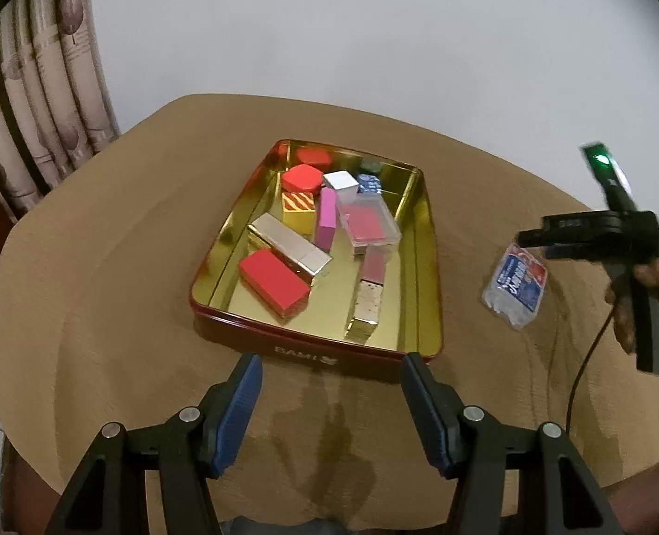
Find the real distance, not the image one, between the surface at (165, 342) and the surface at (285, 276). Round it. 11 cm
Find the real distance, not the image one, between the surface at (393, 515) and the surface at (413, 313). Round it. 17 cm
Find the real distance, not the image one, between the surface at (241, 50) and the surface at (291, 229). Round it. 44 cm
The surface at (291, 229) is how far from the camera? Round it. 26 cm
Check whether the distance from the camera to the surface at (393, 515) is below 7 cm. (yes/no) No
